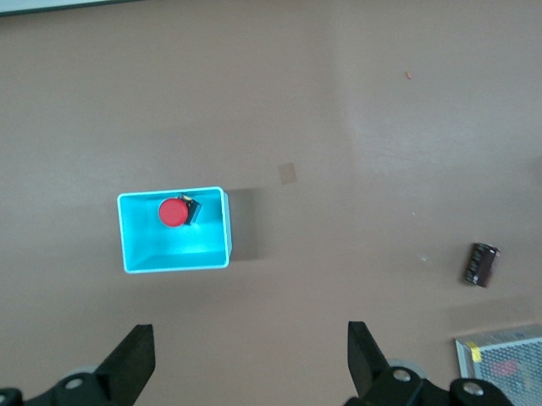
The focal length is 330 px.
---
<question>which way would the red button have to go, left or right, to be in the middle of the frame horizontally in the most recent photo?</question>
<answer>right</answer>
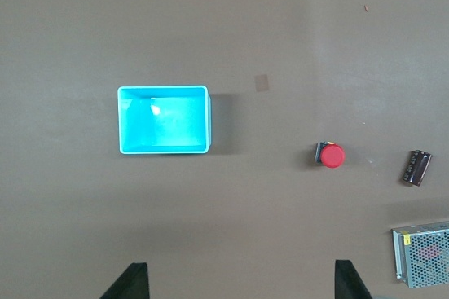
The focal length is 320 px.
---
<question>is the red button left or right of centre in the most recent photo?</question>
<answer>right</answer>
